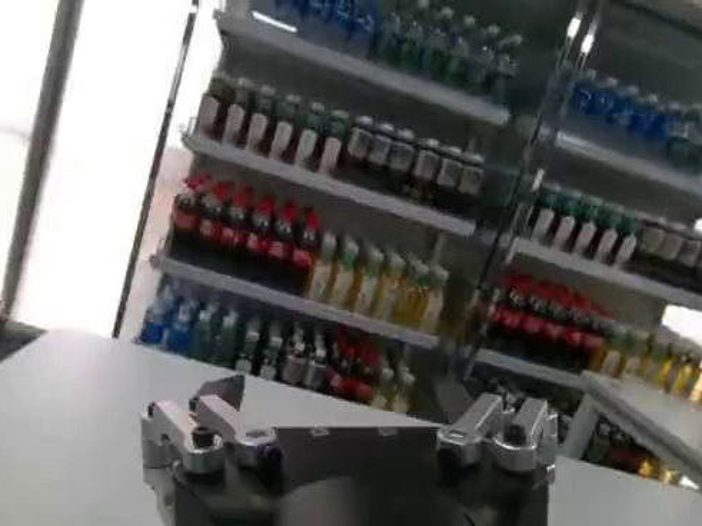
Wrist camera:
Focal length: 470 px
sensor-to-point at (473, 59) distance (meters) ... 1.43
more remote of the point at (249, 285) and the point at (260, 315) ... point at (260, 315)
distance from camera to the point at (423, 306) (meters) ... 1.46
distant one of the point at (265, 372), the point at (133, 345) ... point at (265, 372)
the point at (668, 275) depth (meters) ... 1.63
